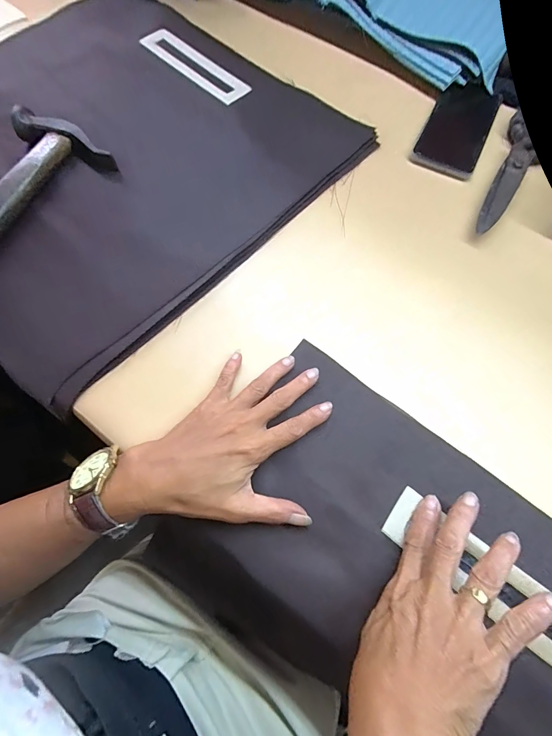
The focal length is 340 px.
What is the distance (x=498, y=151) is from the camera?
0.394 meters

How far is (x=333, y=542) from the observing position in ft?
0.849

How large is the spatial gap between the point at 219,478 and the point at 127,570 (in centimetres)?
22.4

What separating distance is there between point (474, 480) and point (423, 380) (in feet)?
0.393

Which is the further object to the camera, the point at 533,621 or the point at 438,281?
the point at 438,281

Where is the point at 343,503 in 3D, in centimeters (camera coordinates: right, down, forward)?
(5.2, 10.5, 26.7)

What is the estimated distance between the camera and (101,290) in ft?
1.179

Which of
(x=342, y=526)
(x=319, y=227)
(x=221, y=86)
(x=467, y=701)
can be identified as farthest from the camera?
(x=221, y=86)

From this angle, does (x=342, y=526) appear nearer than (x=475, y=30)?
Yes

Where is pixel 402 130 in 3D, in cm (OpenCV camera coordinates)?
(15.1, -28.3, 41.1)

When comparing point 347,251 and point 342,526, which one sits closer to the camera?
point 342,526

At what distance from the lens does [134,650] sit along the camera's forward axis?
0.959 feet

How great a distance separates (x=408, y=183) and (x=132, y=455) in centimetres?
39.5

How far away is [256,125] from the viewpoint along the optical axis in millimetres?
428

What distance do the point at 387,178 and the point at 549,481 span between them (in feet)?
1.144

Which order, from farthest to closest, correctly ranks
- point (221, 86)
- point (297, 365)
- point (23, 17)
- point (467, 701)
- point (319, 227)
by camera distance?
point (23, 17), point (221, 86), point (319, 227), point (297, 365), point (467, 701)

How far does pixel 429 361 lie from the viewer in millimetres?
371

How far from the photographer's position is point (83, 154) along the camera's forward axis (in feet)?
1.170

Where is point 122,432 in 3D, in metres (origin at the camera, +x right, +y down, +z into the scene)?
(-0.138, 0.057, 0.308)

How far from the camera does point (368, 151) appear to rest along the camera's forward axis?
40.0 centimetres

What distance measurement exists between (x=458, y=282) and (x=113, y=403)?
0.359 metres

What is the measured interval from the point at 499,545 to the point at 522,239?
29.2 cm

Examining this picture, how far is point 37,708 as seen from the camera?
0.177m
